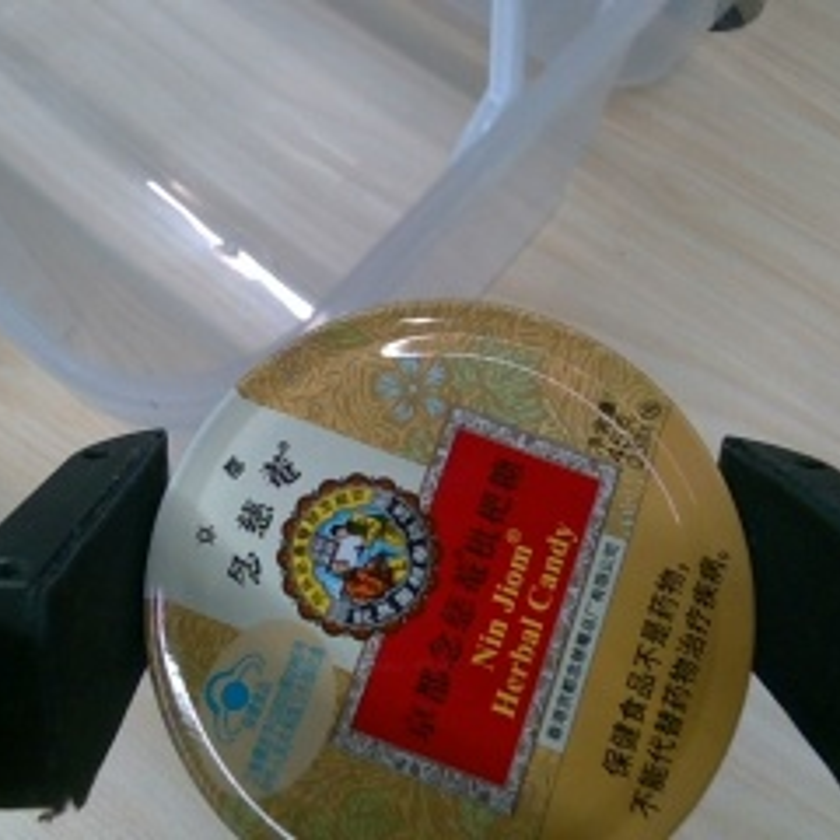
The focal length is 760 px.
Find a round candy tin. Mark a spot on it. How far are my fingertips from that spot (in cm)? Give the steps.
Where the fingertips would meet: at (423, 464), depth ≈ 11.2 cm
Round candy tin: at (449, 568), depth ≈ 7.4 cm
Forward = object depth - fingertip depth = 7.4 - 11.2 = -3.8 cm
Right of the fingertips ≈ 0.0 cm
Down from the fingertips ≈ 0.8 cm
Straight-line distance = sqrt(forward^2 + right^2 + down^2) = sqrt((-3.8)^2 + 0.0^2 + 0.8^2) = 3.9 cm
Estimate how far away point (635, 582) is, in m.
0.074
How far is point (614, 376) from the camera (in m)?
0.077
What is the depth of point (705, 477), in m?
0.076
